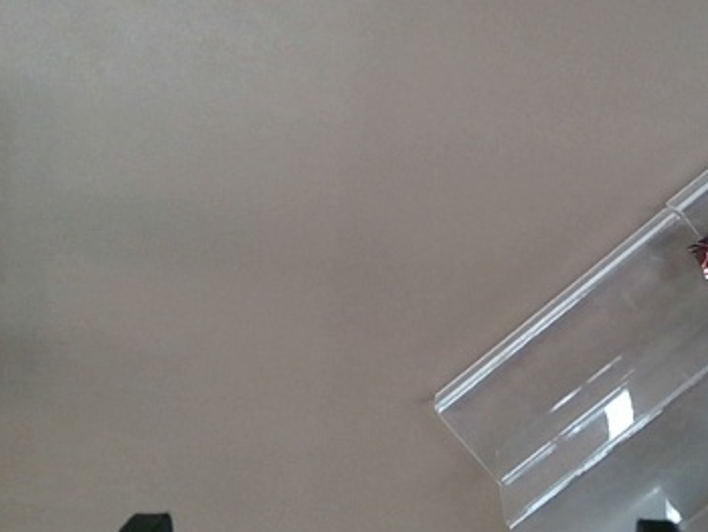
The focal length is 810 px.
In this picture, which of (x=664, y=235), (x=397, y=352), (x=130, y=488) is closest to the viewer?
(x=664, y=235)

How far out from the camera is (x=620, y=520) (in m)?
0.601

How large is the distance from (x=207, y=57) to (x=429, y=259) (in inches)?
8.70

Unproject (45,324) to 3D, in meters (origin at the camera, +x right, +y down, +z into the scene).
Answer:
(-0.232, 0.044, 0.659)

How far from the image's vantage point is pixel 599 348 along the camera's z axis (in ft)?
1.928

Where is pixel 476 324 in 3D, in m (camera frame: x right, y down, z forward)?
(0.093, 0.045, 0.608)

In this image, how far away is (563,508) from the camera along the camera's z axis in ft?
1.978

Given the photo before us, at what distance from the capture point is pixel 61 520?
686 mm

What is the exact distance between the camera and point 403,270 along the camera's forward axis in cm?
61.1

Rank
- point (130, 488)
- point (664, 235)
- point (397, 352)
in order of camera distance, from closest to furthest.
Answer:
point (664, 235)
point (397, 352)
point (130, 488)

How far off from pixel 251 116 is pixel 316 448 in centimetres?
26.0

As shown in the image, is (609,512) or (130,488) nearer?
(609,512)

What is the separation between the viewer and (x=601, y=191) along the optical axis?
0.579m

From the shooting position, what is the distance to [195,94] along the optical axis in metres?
0.614

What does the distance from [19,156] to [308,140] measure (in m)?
0.216

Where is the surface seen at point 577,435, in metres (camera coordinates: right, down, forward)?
(0.167, 0.128, 0.588)

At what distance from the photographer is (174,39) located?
60.9 centimetres

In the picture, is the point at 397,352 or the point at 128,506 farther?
the point at 128,506

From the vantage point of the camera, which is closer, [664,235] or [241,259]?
[664,235]

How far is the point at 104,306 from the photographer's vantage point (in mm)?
650

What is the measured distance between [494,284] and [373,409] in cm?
13.6

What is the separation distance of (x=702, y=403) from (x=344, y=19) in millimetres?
394

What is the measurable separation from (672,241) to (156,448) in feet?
1.404
